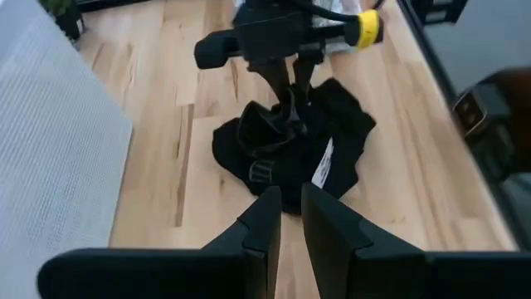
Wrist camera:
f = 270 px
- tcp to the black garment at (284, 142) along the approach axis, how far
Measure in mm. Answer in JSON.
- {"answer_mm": 206}
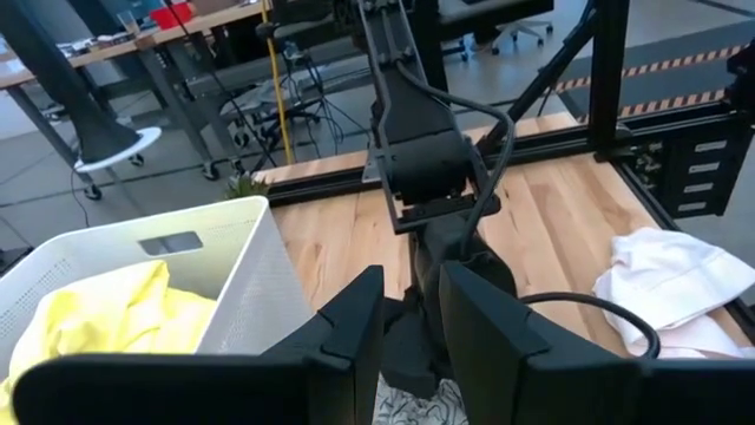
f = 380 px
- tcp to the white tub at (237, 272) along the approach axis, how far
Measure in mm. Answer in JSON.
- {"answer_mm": 184}
